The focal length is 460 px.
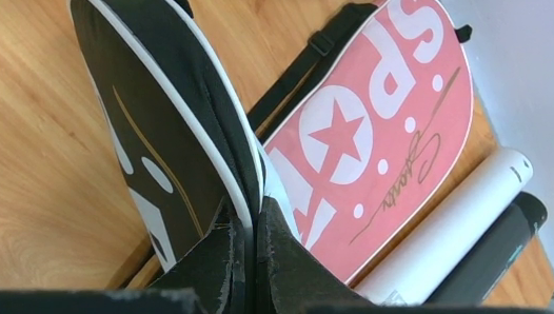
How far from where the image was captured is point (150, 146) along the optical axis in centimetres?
15.0

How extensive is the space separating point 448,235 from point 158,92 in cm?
52.4

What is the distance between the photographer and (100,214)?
351 millimetres

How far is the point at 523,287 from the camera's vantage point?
0.827m

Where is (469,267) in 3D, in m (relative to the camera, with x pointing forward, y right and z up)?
(0.610, 0.252, -0.145)

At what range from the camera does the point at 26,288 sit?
321mm

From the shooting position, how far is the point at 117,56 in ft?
0.417

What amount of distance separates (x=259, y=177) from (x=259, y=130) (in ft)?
1.056

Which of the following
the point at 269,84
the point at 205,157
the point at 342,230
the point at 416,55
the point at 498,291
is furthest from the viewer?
the point at 498,291

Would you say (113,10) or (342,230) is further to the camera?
(342,230)

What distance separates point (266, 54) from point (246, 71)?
1.16 inches

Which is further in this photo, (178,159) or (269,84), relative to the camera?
(269,84)

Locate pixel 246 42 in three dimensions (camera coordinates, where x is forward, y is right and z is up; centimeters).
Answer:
(42.7, -2.9, 10.8)

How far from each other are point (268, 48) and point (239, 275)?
378mm

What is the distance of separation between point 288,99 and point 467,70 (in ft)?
0.949

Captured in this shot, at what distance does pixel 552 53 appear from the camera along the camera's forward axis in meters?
0.592

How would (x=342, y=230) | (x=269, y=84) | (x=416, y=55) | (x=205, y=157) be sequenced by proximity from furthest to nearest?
(x=416, y=55)
(x=342, y=230)
(x=269, y=84)
(x=205, y=157)

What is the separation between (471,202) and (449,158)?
6.6 cm

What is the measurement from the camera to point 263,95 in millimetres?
443

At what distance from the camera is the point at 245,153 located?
0.120 m

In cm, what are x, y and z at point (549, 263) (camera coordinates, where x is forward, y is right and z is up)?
(89.2, 52.0, -20.5)

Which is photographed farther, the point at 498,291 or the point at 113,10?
the point at 498,291

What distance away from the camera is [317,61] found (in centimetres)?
47.2
